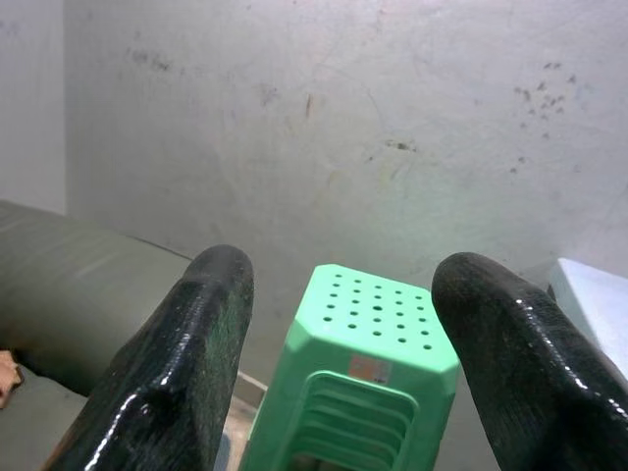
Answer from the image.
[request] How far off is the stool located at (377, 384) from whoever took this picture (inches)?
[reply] approx. 23.5 in
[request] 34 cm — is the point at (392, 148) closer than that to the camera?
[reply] no
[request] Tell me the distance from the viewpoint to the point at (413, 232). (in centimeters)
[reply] approx. 86.5 cm
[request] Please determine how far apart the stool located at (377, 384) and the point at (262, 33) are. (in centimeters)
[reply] approx. 75.7 cm
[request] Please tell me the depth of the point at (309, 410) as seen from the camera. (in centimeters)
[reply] approx. 62.9 cm
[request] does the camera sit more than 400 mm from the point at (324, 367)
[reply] yes
